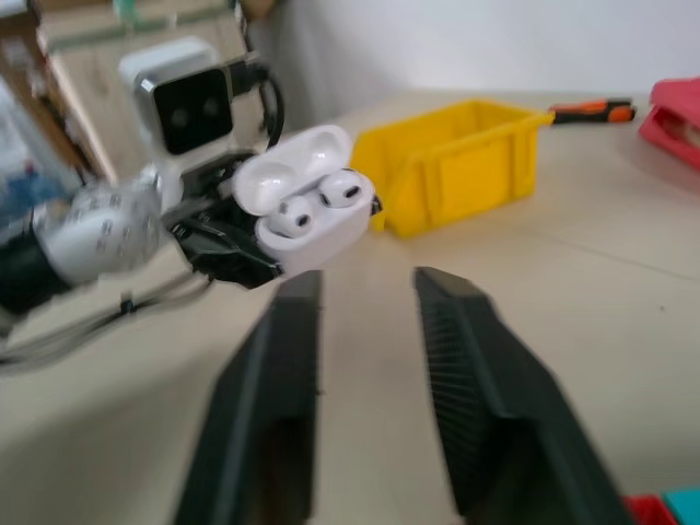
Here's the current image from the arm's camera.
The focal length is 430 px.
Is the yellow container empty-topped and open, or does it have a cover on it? Open, with no cover
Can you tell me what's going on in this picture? A robot arm on the left holds up an open white earbud case over a pale tabletop, with a yellow bin and other items behind it and another gripper's dark fingers in the foreground.
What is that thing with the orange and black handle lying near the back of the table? It looks like a hand tool, possibly a screwdriver or a cutter.
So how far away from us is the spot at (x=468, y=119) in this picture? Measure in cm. 49.5 cm
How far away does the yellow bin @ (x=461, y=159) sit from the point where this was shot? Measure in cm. 37.4 cm
